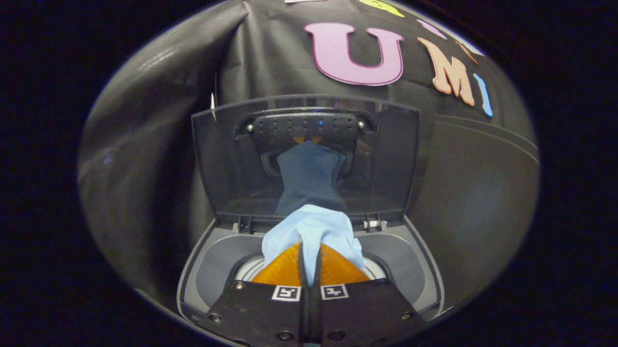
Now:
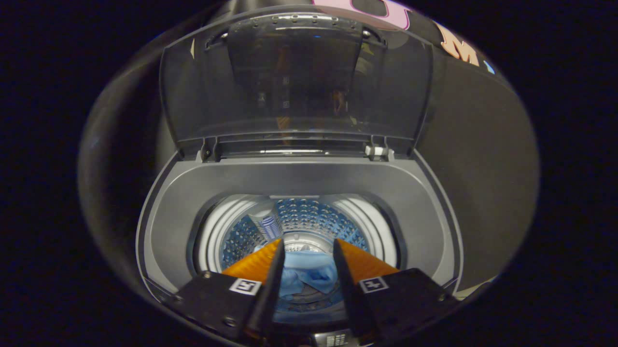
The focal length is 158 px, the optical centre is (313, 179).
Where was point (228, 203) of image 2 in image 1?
[256, 260]
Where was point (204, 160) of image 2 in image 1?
[240, 231]
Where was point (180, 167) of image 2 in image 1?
[219, 233]
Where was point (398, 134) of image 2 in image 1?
[390, 207]
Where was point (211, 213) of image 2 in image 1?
[242, 266]
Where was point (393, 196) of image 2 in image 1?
[388, 254]
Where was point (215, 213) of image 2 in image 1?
[245, 266]
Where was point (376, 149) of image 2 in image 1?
[372, 223]
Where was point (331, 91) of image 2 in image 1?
[336, 180]
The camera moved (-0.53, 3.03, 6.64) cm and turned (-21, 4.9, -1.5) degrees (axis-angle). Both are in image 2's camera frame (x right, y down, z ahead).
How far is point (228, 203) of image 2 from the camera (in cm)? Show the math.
In image 1: (256, 260)
Lens distortion: too large to triangulate
Depth by eye ≈ 20.1 cm
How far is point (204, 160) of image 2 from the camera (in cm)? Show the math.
In image 1: (240, 231)
Lens distortion: too large to triangulate
Depth by eye ≈ 15.3 cm
